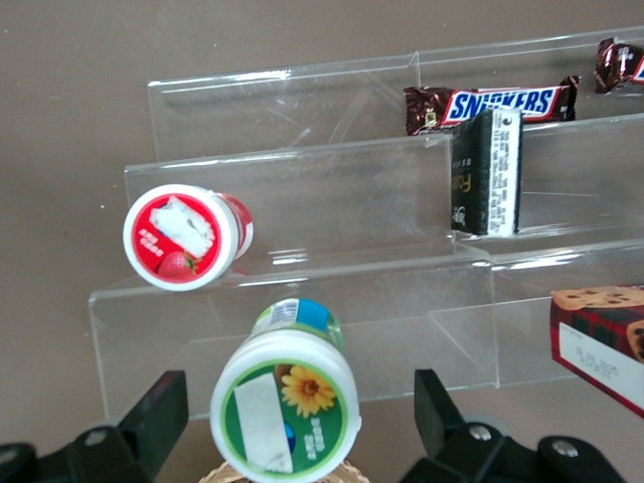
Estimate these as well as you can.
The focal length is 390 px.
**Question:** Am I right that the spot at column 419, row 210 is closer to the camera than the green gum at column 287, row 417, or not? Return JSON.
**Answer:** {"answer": false}

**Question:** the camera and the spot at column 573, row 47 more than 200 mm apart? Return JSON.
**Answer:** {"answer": true}

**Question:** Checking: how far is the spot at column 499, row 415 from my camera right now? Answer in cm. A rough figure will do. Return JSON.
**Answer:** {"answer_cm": 38}

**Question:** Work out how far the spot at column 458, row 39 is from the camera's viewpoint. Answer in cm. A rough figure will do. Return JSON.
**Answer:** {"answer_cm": 36}

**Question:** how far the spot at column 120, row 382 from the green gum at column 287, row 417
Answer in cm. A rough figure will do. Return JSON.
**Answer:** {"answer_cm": 14}

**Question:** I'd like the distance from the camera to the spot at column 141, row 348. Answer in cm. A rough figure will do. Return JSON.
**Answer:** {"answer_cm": 22}

